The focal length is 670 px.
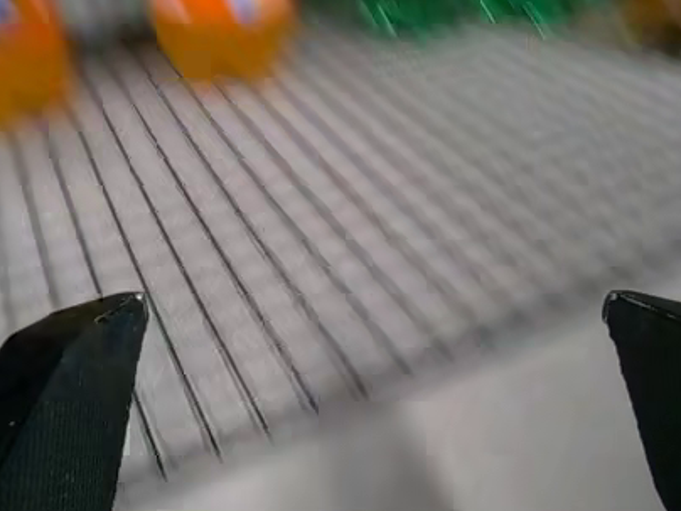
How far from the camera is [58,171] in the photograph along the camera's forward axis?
232 mm

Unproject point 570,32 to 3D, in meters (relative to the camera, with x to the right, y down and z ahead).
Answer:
(0.106, -0.103, 0.312)

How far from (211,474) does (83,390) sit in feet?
0.215

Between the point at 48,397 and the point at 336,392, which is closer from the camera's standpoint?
the point at 48,397

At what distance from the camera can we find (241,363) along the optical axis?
0.522 ft

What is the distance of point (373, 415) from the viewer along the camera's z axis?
0.146 meters

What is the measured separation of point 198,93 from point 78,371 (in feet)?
0.698

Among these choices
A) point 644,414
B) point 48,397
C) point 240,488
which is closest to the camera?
point 48,397

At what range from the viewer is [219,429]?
5.69 inches

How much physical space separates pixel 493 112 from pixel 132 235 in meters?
0.141

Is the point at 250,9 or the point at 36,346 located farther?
the point at 250,9

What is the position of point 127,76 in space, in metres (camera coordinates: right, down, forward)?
(-0.091, -0.077, 0.285)

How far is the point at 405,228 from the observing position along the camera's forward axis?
0.653ft

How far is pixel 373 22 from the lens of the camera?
1.064 ft

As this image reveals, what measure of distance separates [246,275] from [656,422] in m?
0.119

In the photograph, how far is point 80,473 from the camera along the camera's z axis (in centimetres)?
7.5

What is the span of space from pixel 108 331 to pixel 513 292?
0.116m

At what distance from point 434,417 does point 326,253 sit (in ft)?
0.207

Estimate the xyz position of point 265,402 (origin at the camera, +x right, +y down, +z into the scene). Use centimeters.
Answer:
(-1.7, 3.3, 15.0)

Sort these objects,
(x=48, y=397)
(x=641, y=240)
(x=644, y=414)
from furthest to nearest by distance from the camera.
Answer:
(x=641, y=240), (x=644, y=414), (x=48, y=397)

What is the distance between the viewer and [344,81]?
27.9 centimetres

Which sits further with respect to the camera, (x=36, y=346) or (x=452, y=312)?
(x=452, y=312)

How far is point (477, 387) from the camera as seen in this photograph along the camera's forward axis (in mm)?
152
